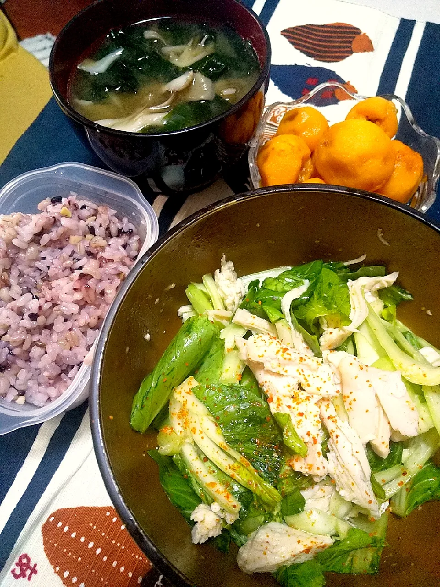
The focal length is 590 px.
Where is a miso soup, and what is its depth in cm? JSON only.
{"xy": [162, 75], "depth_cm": 31.7}
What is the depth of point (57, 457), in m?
0.28
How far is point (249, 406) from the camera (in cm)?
24.0
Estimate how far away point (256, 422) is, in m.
0.24
